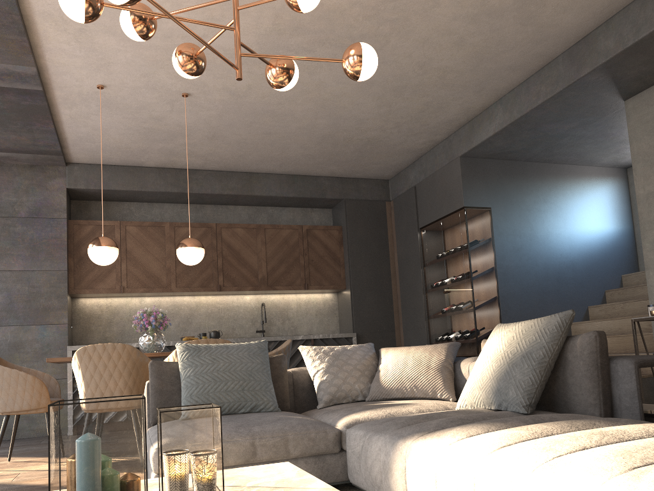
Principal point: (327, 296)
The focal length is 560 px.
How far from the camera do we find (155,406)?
10.0 feet

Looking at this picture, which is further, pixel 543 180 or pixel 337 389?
pixel 543 180

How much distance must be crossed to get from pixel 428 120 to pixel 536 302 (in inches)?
91.3

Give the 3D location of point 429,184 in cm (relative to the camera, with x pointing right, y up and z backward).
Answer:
(124, 136, -680)

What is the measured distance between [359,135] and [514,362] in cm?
436

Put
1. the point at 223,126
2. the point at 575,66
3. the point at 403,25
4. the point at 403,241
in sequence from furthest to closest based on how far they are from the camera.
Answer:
the point at 403,241, the point at 223,126, the point at 575,66, the point at 403,25

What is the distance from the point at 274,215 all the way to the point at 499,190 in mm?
3000

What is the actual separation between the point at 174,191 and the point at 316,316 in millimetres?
2477

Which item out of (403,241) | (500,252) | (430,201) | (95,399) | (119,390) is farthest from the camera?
(403,241)

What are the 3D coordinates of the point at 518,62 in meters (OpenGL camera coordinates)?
(1.64, 2.01, -4.83)

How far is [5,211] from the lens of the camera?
20.3 ft

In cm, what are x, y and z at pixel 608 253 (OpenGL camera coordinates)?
(335, 52, -672)

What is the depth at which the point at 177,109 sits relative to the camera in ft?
17.4

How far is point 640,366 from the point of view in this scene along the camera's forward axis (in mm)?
2151

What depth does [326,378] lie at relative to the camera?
3310mm

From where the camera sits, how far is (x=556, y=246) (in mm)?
6476

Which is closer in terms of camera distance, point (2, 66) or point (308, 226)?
point (2, 66)

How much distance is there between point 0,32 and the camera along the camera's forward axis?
389 cm

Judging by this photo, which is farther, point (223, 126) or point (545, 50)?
point (223, 126)

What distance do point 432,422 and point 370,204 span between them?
575cm

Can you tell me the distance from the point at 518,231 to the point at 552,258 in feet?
1.74

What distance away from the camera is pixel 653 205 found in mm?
4766

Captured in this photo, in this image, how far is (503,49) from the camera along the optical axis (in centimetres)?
460
